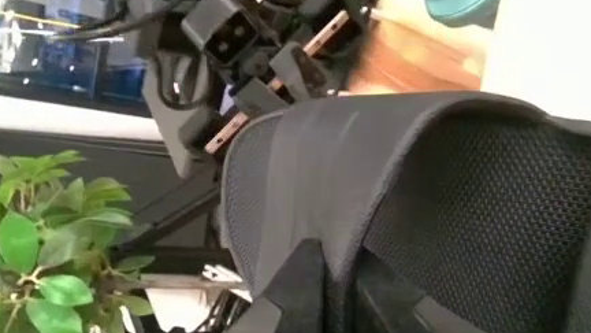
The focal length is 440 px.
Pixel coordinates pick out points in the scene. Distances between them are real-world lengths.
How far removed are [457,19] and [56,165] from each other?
1.287 feet

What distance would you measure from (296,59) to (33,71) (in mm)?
3753

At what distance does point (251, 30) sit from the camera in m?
0.366

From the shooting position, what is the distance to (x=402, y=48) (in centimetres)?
51.3

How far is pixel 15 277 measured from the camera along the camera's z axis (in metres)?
0.330

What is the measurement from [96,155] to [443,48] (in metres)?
3.401

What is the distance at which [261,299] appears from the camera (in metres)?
0.073

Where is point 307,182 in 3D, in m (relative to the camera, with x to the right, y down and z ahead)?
(0.003, 0.005, 0.120)

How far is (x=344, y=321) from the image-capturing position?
8.5 cm

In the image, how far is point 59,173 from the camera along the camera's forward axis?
43.2 centimetres

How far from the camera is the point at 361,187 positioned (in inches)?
3.63

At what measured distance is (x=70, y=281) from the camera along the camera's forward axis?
1.105 ft

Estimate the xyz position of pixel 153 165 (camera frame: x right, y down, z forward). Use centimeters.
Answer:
(-112.9, -0.8, 354.8)

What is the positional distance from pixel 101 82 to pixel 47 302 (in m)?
3.680

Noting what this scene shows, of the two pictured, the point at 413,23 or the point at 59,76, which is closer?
the point at 413,23

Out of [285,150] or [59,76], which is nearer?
[285,150]

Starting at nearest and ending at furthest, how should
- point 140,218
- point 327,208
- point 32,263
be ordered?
point 327,208, point 32,263, point 140,218

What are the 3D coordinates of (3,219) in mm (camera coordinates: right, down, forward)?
(-216, 39, 324)

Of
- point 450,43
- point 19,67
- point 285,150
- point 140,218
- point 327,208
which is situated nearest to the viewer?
point 327,208

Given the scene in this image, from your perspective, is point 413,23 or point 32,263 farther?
point 413,23

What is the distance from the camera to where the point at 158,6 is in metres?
0.392

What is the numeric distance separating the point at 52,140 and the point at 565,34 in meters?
3.747

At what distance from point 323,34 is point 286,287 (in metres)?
0.317
